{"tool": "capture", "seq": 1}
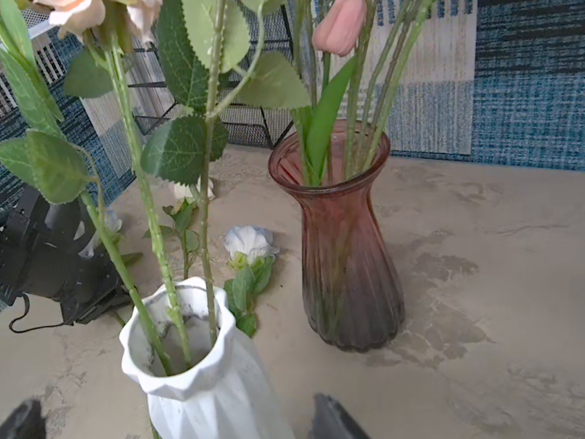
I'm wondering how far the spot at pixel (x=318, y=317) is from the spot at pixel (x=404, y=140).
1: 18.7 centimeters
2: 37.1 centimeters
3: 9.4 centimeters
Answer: 2: 37.1 centimeters
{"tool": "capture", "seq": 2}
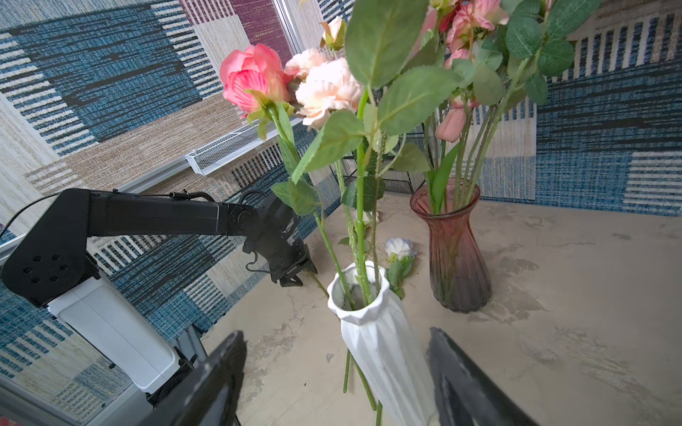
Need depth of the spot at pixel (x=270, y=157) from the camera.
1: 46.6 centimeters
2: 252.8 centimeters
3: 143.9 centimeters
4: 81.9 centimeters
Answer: 4: 81.9 centimeters
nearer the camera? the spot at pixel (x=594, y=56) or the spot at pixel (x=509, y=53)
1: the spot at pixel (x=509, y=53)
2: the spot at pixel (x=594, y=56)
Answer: 1: the spot at pixel (x=509, y=53)
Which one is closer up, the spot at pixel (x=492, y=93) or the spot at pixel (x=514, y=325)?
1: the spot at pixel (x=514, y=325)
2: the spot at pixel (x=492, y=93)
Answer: 2: the spot at pixel (x=492, y=93)
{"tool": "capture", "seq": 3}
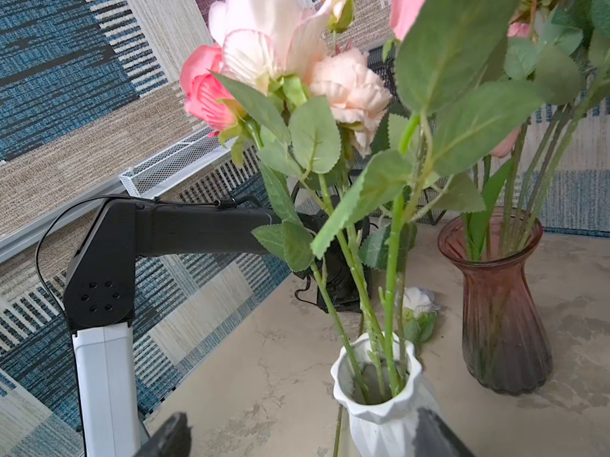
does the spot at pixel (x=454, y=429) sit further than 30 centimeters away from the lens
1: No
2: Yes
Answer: 2: Yes
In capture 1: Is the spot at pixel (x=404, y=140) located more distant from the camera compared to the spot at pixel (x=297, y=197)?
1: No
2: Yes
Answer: 2: Yes
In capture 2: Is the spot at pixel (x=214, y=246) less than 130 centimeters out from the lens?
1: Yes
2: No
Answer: 1: Yes
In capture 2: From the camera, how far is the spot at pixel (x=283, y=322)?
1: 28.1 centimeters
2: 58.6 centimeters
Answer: 2: 58.6 centimeters
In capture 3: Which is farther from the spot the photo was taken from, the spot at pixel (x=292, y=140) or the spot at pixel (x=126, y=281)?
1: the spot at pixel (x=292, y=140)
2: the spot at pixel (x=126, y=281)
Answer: 2: the spot at pixel (x=126, y=281)
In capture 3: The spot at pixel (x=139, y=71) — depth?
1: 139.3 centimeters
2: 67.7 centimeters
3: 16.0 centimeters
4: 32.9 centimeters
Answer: 2: 67.7 centimeters
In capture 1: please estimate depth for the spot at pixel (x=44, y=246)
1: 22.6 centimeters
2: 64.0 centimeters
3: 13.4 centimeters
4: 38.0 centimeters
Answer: 4: 38.0 centimeters
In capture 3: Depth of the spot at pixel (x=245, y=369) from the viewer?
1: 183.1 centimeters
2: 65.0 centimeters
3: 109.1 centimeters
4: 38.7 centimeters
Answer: 2: 65.0 centimeters
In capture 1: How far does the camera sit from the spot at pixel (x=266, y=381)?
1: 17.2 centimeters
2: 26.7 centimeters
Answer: 2: 26.7 centimeters
